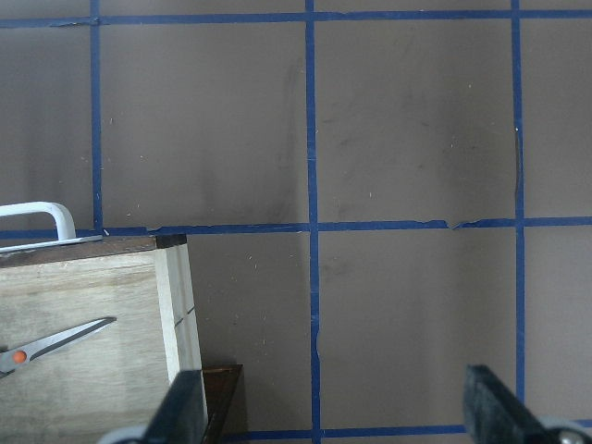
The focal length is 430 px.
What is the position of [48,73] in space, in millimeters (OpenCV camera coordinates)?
(-280, -169, 481)

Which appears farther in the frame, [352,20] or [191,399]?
[352,20]

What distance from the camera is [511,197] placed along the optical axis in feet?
1.622

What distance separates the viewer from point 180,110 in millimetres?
485

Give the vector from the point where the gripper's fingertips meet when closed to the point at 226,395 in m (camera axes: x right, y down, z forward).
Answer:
(-0.078, 0.102, 0.238)

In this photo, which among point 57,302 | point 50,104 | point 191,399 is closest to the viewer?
point 191,399

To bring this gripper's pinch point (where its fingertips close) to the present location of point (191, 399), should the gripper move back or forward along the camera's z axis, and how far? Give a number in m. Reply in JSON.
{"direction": "back", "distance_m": 0.028}

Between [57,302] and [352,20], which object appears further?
[352,20]

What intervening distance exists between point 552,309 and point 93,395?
0.491 m

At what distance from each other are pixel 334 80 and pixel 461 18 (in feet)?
0.528

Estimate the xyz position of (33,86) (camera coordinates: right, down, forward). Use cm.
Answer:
(-29.6, -15.4, 48.1)

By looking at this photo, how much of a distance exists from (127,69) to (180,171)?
0.129 meters

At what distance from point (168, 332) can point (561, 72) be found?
504 mm

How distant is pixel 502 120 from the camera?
49.2cm

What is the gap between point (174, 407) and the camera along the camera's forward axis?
0.393 feet

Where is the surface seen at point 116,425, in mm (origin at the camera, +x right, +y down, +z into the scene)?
(-153, 171, 362)

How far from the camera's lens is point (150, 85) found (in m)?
0.483

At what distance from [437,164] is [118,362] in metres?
0.386

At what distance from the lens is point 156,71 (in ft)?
1.585

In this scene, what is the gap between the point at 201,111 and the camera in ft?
1.592

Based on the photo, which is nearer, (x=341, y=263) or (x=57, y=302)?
(x=57, y=302)

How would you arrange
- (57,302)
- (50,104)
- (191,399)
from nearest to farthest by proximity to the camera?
(191,399) < (57,302) < (50,104)

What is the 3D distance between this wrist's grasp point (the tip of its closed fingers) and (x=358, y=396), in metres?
0.369

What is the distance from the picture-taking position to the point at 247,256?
0.490 metres

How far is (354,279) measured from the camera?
49.3cm

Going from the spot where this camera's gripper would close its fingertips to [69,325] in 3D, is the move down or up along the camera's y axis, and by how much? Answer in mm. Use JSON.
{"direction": "down", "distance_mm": 30}

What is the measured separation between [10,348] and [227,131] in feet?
0.965
